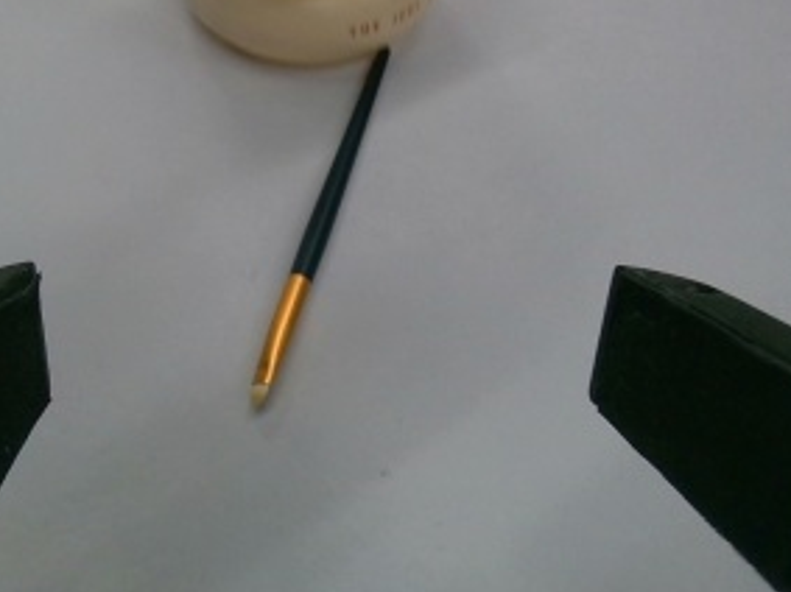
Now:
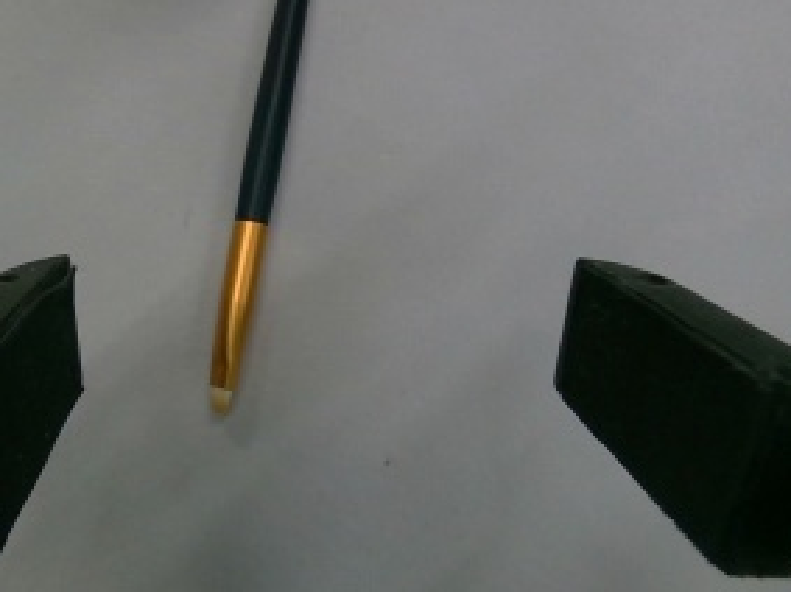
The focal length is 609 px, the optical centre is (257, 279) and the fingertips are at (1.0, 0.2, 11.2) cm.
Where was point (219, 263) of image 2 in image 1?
[270, 309]
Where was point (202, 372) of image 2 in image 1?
[247, 377]
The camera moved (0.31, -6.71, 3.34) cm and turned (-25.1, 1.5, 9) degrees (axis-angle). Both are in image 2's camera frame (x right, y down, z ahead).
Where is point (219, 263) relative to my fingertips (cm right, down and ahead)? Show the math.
In image 1: (270, 309)
Lens distortion: small
With the camera's turn undone = (270, 309) rotated by (25.1, -1.5, -9) degrees = (237, 29)
Disparity in y = 29 - 263 = -234 px
Pixels from centre = 29 - 279 = -250 px
Depth = (focal length * move down - pixels from centre * move ahead) / disparity = (609 * (-6.71) - (-250) * 3.34) / (-234) = (-4086.39 - (-835)) / (-234) = -3251.39 / (-234) = 13.9 cm
Right of the camera = (x - centre x) * depth / focal length = (219 - 257) * 13.9 / 609 = -0.9 cm
Down from the camera = (y - centre y) * depth / focal length = (263 - 279) * 13.9 / 609 = -0.4 cm
Offset = (right, down, depth) - fingertips = (-0.9, -0.4, 13.9) - (1.0, 0.2, 11.2) = (-1.9, -0.6, 2.7) cm
Is that point where the fingertips would close? no
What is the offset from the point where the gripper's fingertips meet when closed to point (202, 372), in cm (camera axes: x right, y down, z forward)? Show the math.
In image 1: (247, 377)
Lens distortion: small
With the camera's turn undone = (247, 377) rotated by (25.1, -1.5, -9) degrees = (225, 108)
Disparity in y = 108 - 372 = -264 px
Pixels from centre = 108 - 279 = -171 px
Depth = (focal length * move down - pixels from centre * move ahead) / disparity = (609 * (-6.71) - (-171) * 3.34) / (-264) = (-4086.39 - (-571.14)) / (-264) = -3515.25 / (-264) = 13.3 cm
Right of the camera = (x - centre x) * depth / focal length = (202 - 257) * 13.3 / 609 = -1.2 cm
Down from the camera = (y - centre y) * depth / focal length = (372 - 279) * 13.3 / 609 = 2.0 cm
Offset = (right, down, depth) - fingertips = (-1.2, 2.0, 13.3) - (1.0, 0.2, 11.2) = (-2.2, 1.8, 2.1) cm
Is that point where the fingertips would close? no
